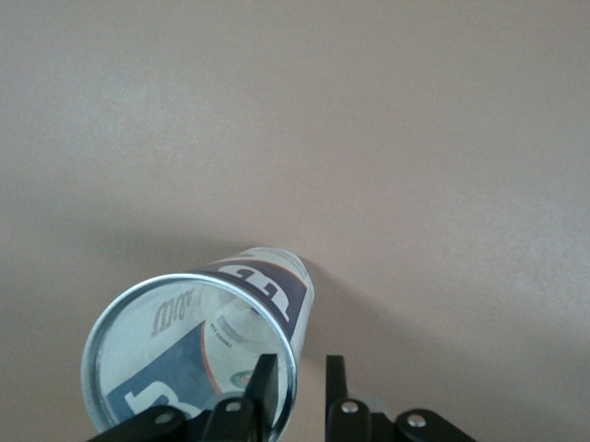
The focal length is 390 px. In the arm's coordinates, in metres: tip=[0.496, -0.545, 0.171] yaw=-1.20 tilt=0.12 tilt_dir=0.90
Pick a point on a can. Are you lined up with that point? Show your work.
Can: at (258, 286)
Spot straight below the gripper: (300, 393)
Error right in the picture ≈ -0.018 m
Error up in the picture ≈ 0.046 m
Picture right, in the arm's axes = (cos(yaw), sin(yaw)) = (cos(-1.20), sin(-1.20)) = (0.362, -0.932)
Picture up, in the arm's axes = (-sin(yaw), cos(yaw)) = (0.932, 0.362)
Move = error right · picture right + error up · picture up = -0.018 · (0.362, -0.932) + 0.046 · (0.932, 0.362) = (0.036, 0.033) m
Goal = tip + move = (0.496, -0.545) + (0.036, 0.033) = (0.532, -0.512) m
Distance to move = √(0.036² + 0.033²) = 0.049 m
Lined up (within 0.02 m)? 0.049 ≥ 0.02, so no
